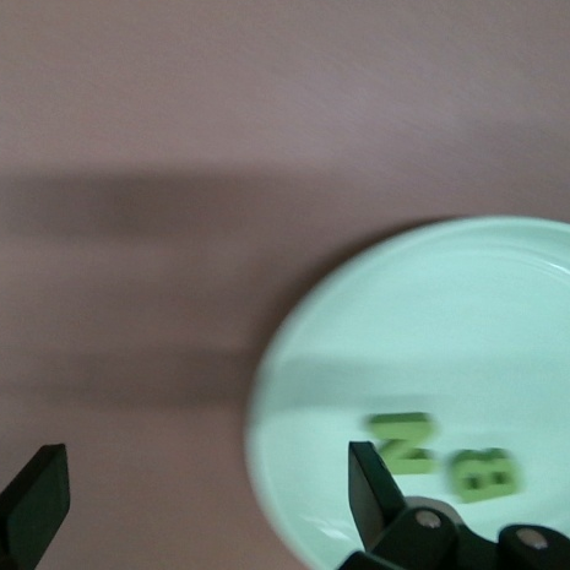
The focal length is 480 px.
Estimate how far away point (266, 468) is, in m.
0.219
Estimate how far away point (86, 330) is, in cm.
23.1
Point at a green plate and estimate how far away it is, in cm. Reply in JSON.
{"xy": [463, 346], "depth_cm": 21.8}
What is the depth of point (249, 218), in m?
0.212
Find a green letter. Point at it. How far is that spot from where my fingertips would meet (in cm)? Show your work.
Where the fingertips would meet: pixel (208, 450), depth ≈ 16.4 cm
Green letter: pixel (403, 432), depth ≈ 22.3 cm
Forward = object depth - fingertip depth = 22.3 - 16.4 = 5.9 cm
Right of the fingertips ≈ 8.8 cm
Down from the fingertips ≈ 1.3 cm
Total distance = √(forward² + right² + down²) = √(5.9² + 8.8² + 1.3²) = 10.7 cm
